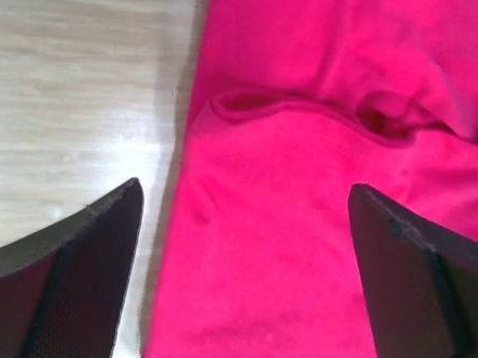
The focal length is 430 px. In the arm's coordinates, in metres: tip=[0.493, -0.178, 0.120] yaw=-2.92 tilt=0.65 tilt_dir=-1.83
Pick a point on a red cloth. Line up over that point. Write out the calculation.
Red cloth: at (384, 7)
Where the gripper would land: (202, 131)
Offset right in the image ≈ 0.110 m
Offset up in the image ≈ 0.059 m
Image right, in the arm's axes = (cos(yaw), sin(yaw)) = (cos(-2.92), sin(-2.92)) = (-0.976, -0.220)
Image up, in the arm's axes = (-sin(yaw), cos(yaw)) = (0.220, -0.976)
Move = offset right × image right + offset up × image up = 0.110 × (-0.976, -0.220) + 0.059 × (0.220, -0.976) = (-0.094, -0.082) m
Goal = tip + move = (0.493, -0.178) + (-0.094, -0.082) = (0.399, -0.260) m
Distance to move = √((-0.094)² + (-0.082)²) = 0.125 m
Lined up before the move (within 0.02 m)? 0.125 ≥ 0.02, so no
